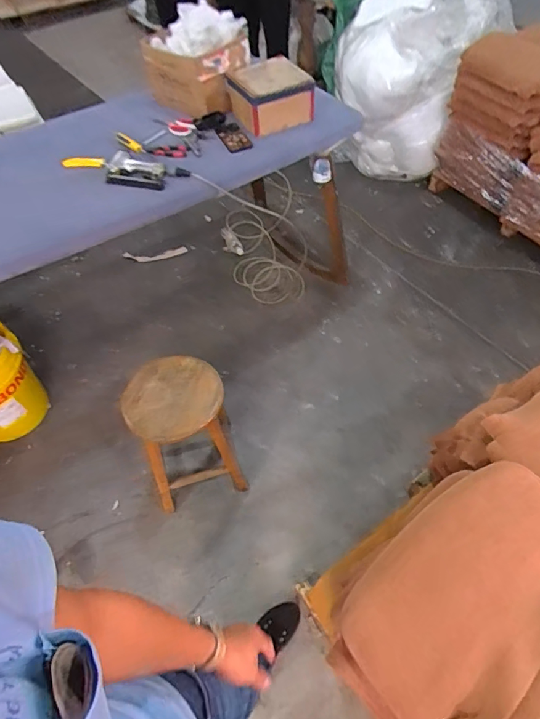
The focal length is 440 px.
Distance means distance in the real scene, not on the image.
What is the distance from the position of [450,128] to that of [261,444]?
173.8cm

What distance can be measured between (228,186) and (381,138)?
127.7cm

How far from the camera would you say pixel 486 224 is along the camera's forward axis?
2219mm

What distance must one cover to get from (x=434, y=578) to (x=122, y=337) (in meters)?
1.69

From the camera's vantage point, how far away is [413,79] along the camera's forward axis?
6.635 ft

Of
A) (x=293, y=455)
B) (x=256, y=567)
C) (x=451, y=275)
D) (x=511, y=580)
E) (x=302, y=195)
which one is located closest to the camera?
(x=511, y=580)

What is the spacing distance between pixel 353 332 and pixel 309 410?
0.45 meters

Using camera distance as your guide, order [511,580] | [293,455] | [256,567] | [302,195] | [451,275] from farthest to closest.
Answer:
[302,195]
[451,275]
[293,455]
[256,567]
[511,580]

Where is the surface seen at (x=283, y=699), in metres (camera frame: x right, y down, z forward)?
(0.036, 0.876, 1.138)

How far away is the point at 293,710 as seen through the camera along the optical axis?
1126 millimetres

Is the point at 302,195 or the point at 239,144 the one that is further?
the point at 302,195

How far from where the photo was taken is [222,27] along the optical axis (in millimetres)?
1388

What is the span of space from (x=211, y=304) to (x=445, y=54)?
1.66 meters

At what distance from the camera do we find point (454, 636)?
2.193 ft

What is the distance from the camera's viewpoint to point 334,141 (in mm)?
1526

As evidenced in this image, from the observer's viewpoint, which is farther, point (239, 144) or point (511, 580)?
point (239, 144)

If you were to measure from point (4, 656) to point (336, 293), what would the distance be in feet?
6.43

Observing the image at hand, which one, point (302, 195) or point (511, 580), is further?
point (302, 195)

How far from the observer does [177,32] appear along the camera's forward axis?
1.48 m

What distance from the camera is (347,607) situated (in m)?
0.71

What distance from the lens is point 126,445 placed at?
166.7cm

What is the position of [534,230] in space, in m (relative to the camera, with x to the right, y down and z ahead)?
(1.212, -0.593, 2.029)

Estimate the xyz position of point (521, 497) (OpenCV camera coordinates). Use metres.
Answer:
(0.445, 0.244, 0.784)
